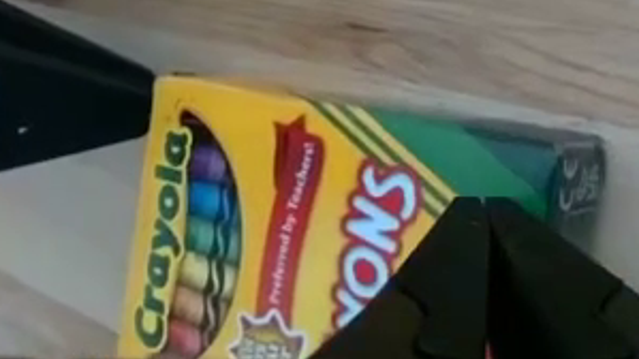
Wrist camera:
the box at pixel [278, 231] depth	6 inches
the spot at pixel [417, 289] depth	3 inches
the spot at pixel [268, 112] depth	6 inches
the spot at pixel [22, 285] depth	9 inches
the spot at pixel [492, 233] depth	4 inches
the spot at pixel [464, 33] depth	6 inches
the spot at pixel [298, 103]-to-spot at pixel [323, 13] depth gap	1 inch
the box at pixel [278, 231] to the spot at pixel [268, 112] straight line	1 inch
